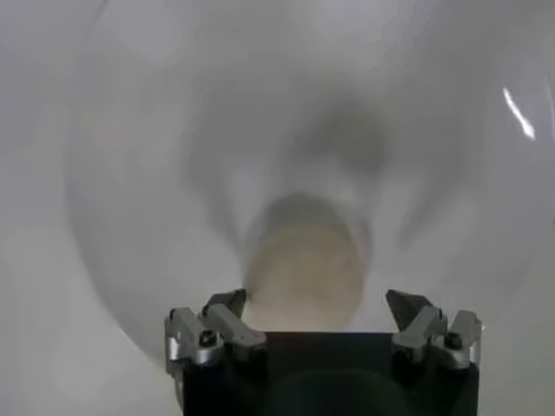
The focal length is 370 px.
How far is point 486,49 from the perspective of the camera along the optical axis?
0.766ft

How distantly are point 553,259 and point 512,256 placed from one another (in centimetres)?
4.0

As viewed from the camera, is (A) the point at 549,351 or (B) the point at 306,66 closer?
(B) the point at 306,66

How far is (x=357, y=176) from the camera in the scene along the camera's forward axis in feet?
0.817

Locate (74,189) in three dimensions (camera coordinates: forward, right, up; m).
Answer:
(0.226, -0.120, 0.011)

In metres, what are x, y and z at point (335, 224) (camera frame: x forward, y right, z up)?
(0.251, 0.040, -0.011)

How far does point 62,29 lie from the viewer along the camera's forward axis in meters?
0.232

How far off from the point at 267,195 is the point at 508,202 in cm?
17.4

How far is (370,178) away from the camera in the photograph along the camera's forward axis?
250 mm

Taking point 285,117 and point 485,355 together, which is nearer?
point 285,117

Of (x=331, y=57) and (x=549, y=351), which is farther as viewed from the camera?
(x=549, y=351)

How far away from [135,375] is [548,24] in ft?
1.249

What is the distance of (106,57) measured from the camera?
8.38 inches

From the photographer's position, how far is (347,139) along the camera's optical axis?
0.245m

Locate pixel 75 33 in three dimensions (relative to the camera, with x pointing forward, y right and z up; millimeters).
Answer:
(232, -123, 106)

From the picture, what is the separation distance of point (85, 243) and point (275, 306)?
12.8 cm

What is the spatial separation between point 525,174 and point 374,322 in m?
0.152

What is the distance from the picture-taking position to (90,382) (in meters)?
0.261

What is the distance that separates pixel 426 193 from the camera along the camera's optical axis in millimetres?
255

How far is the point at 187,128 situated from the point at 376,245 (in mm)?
149

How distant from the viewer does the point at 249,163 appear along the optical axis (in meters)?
0.242
